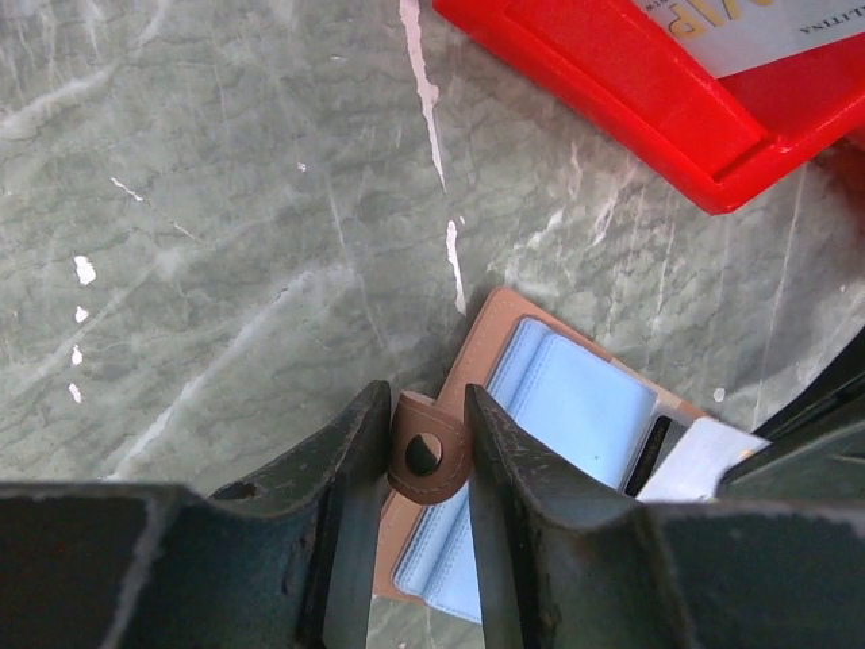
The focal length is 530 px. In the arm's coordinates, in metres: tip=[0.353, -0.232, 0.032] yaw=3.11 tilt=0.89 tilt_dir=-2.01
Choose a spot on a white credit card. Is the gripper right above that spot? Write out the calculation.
White credit card: at (734, 37)
Where the gripper would land: (407, 383)
Offset right in the image ≈ 0.068 m
Offset up in the image ≈ 0.094 m
Image right, in the arm's axes = (cos(yaw), sin(yaw)) = (cos(3.11), sin(3.11)) = (-1.000, 0.032)
Image up, in the arm's axes = (-sin(yaw), cos(yaw)) = (-0.032, -1.000)
Move = offset right × image right + offset up × image up = 0.068 × (-1.000, 0.032) + 0.094 × (-0.032, -1.000) = (-0.071, -0.092) m
Goal = tip + move = (0.353, -0.232) + (-0.071, -0.092) = (0.282, -0.324) m
Distance to move = √((-0.071)² + (-0.092)²) = 0.116 m
Lined up (within 0.02 m)? 0.116 ≥ 0.02, so no
